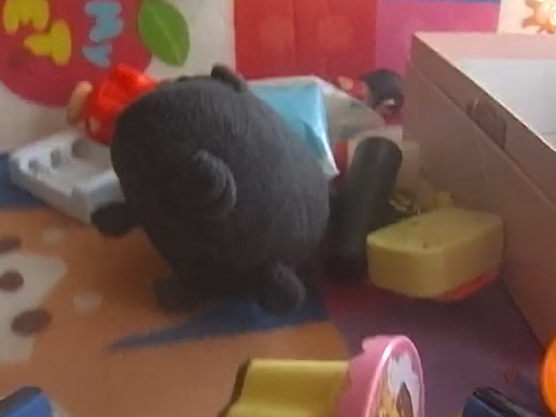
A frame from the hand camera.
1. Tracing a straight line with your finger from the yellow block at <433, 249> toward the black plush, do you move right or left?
left
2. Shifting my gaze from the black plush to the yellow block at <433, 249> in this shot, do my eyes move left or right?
right
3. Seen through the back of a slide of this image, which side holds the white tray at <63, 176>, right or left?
right
